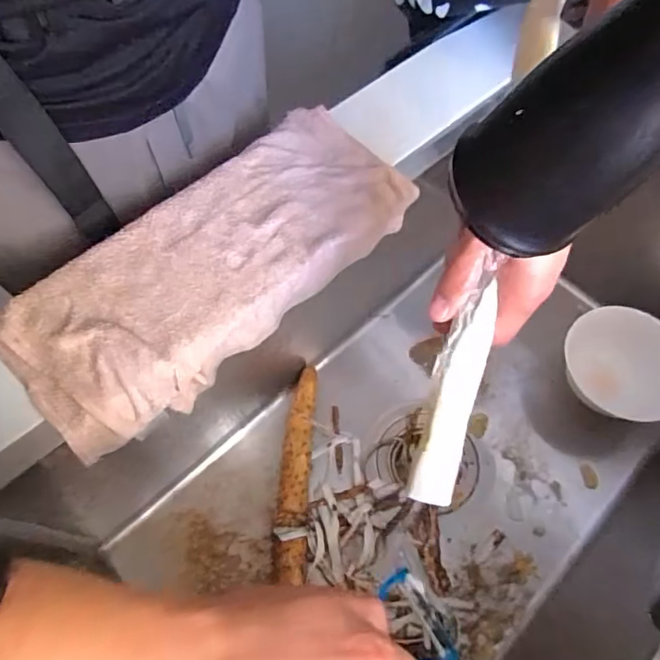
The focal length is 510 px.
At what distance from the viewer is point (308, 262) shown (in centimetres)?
42.7

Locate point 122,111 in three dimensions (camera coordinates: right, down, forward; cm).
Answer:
(-15.9, -16.7, 40.0)

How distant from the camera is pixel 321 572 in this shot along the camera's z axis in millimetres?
476

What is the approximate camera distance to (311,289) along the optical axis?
45.8 centimetres

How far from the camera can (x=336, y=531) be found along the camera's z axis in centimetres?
49.8

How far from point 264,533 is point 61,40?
44.7 cm

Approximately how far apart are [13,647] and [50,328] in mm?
256

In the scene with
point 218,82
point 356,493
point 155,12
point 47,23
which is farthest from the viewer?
point 356,493

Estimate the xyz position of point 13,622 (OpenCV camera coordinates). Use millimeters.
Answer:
(-115, 107, 183)

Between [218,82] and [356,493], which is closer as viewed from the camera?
[218,82]

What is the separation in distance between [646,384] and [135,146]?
55.0 cm

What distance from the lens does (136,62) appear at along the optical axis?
373mm

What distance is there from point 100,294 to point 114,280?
0.64 inches

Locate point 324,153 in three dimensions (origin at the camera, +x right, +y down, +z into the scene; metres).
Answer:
(-0.005, -0.163, 0.479)

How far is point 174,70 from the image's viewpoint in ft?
1.316

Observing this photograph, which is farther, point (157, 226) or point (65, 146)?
point (157, 226)

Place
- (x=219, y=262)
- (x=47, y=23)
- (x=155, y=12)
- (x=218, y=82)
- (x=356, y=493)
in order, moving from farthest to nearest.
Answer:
(x=356, y=493)
(x=218, y=82)
(x=219, y=262)
(x=155, y=12)
(x=47, y=23)

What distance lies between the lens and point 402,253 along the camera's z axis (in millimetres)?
640

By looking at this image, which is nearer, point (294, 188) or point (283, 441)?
point (294, 188)

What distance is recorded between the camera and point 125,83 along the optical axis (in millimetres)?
380

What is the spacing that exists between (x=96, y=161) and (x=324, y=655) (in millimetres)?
387

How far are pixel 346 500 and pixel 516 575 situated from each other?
0.581 feet

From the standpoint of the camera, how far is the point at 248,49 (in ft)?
1.604
